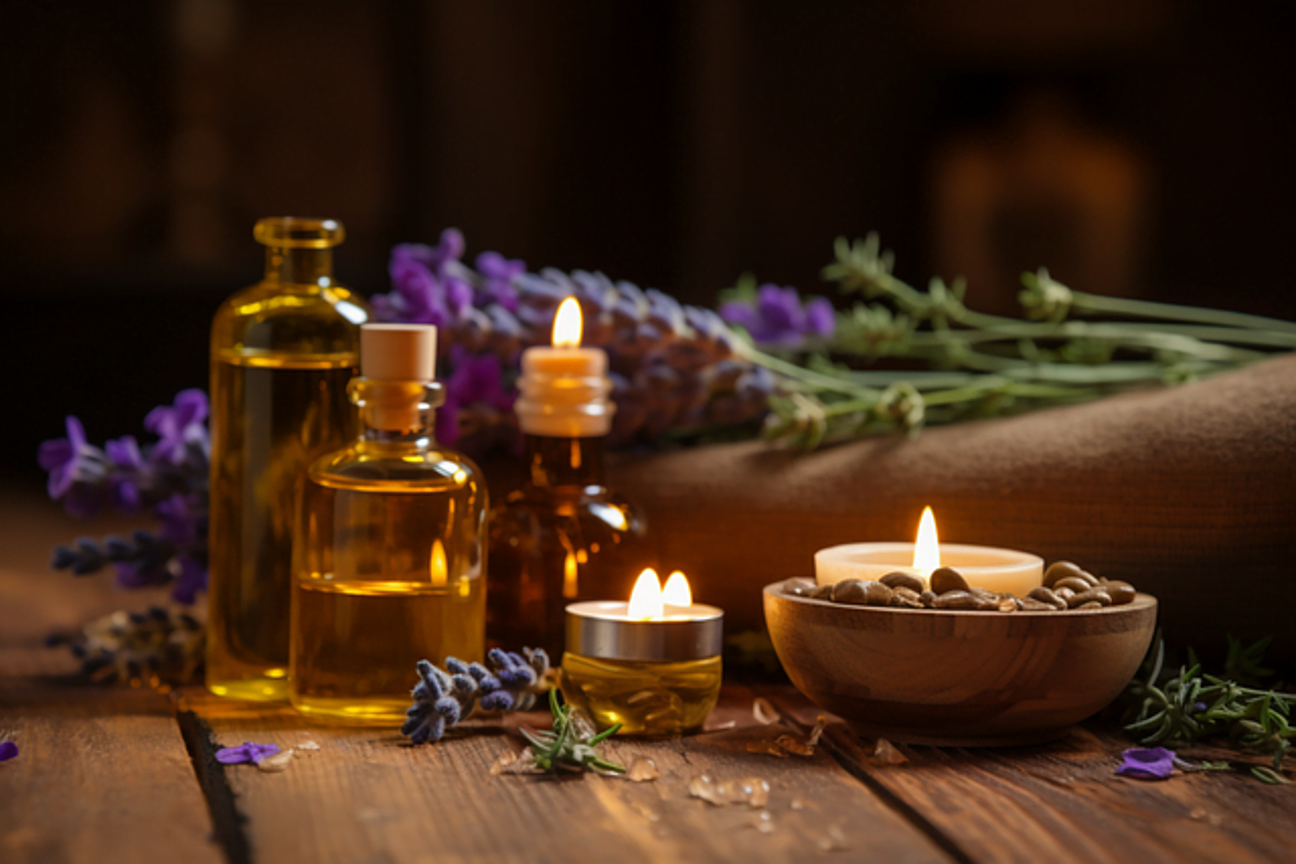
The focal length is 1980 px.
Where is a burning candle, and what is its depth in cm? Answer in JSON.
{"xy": [930, 559], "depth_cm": 50.3}
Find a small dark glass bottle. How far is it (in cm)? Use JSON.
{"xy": [559, 502], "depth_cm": 54.1}
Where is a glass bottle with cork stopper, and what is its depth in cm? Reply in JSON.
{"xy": [272, 440], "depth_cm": 52.8}
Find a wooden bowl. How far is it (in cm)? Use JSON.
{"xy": [960, 664], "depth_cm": 46.3}
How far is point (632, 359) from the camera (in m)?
0.618
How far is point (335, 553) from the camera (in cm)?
50.3
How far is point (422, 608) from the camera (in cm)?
50.3
